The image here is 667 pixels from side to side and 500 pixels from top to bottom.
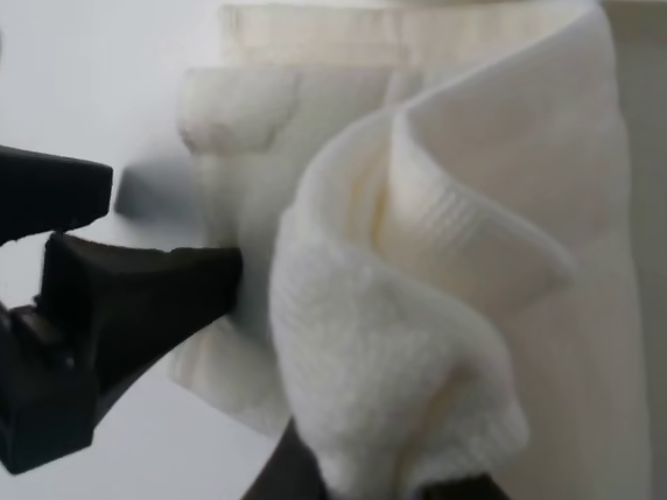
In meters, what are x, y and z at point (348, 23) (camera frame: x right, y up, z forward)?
(0.004, 0.063, 0.198)

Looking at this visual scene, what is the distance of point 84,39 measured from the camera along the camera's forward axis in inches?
11.01

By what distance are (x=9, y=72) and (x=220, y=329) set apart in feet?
0.54

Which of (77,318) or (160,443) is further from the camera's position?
(160,443)

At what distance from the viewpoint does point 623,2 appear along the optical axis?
154 mm

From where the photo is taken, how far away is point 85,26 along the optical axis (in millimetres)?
278

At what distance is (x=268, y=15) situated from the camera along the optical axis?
0.21m

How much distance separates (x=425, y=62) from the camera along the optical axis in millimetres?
184

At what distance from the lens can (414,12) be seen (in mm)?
185

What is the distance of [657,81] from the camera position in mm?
151

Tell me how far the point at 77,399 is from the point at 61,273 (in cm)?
3.3

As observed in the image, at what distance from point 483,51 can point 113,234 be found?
0.560ft

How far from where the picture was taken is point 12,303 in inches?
13.39

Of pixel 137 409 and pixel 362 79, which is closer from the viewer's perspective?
pixel 362 79

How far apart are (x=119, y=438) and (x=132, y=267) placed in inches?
5.55

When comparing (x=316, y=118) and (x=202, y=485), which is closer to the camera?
(x=316, y=118)

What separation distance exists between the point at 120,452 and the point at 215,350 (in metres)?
0.09

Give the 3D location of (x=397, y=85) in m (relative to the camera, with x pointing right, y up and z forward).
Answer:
(0.017, 0.044, 0.188)

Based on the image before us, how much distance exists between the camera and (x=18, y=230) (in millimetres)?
234

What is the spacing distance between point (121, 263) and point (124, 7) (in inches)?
4.78

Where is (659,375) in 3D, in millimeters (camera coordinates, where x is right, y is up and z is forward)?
(72, -28, 157)
